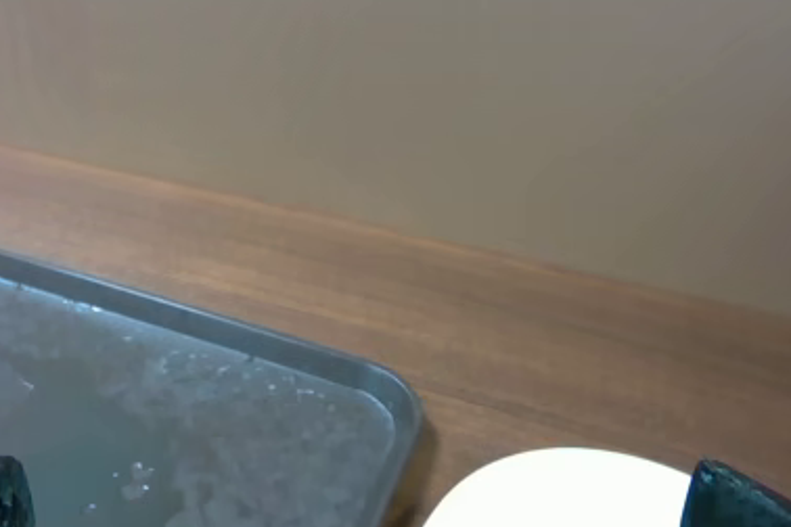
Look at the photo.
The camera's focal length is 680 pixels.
The tray at [208, 436] has a depth from the camera of 0.363 m.
Aligning the TCP with the tray at [208, 436] requires a shift to the left.
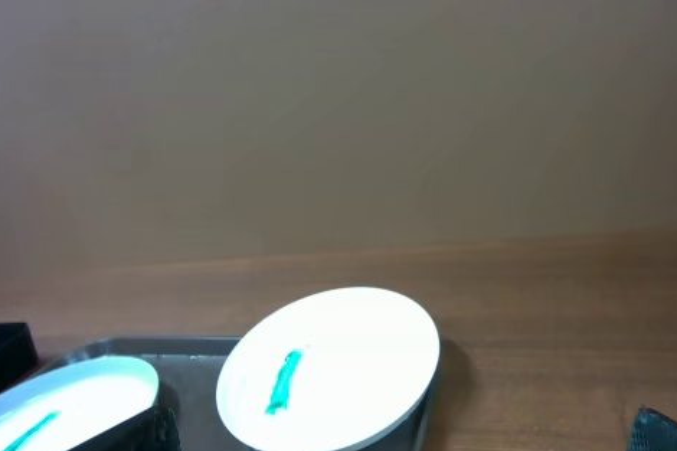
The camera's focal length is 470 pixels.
The tray at [185, 358] has a depth from the camera of 0.469 m.
Aligning the TCP with the tray at [185, 358] requires a shift to the left.
